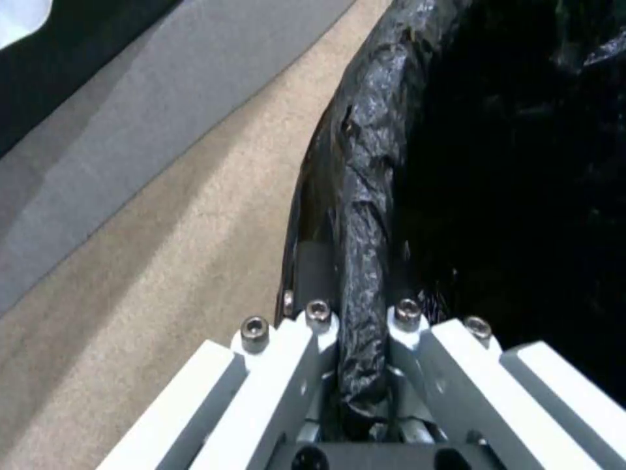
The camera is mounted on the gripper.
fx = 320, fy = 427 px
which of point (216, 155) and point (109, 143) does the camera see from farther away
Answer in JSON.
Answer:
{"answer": "point (216, 155)"}
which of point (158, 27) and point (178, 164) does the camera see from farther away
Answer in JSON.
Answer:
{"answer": "point (178, 164)"}
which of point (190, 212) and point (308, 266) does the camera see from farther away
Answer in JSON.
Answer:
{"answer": "point (190, 212)"}
